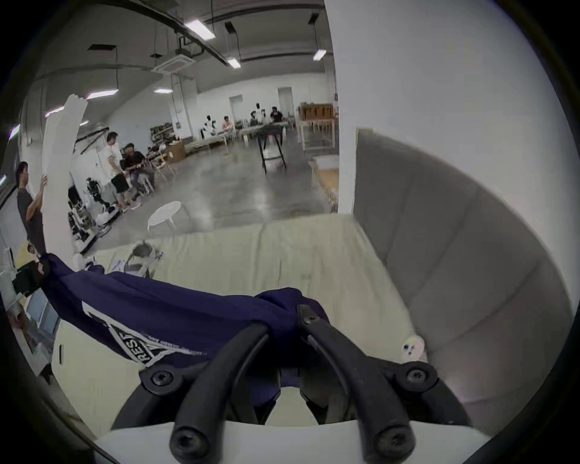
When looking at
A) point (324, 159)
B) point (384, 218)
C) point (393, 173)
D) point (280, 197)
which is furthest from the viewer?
point (324, 159)

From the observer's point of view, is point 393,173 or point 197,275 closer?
point 393,173

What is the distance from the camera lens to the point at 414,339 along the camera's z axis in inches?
10.99

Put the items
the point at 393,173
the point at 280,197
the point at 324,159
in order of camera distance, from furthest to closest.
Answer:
the point at 324,159, the point at 280,197, the point at 393,173

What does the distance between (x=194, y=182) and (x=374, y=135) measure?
336.7 cm

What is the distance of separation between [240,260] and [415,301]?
0.567 metres

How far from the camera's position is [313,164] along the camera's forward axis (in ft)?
8.867

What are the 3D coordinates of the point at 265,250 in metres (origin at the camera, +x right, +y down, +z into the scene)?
(-0.092, 0.068, 0.629)

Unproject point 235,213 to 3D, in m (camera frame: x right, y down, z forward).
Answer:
(-0.614, -0.216, 1.866)

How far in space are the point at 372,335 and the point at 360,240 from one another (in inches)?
13.94

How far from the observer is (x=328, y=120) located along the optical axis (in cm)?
319.2

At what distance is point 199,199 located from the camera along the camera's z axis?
2302 millimetres

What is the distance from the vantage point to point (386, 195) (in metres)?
0.435

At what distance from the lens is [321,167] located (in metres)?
2.560

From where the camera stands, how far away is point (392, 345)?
315 mm

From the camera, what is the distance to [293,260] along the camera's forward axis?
579 mm

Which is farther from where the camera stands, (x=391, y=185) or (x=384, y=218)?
(x=384, y=218)

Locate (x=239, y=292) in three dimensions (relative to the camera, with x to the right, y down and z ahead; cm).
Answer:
(-15.8, 18.5, 49.8)

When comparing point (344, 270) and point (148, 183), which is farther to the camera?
point (148, 183)

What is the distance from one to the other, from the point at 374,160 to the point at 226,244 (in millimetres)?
632

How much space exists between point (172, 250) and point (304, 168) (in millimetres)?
2419

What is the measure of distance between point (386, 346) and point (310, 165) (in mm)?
2815

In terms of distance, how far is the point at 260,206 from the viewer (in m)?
1.894
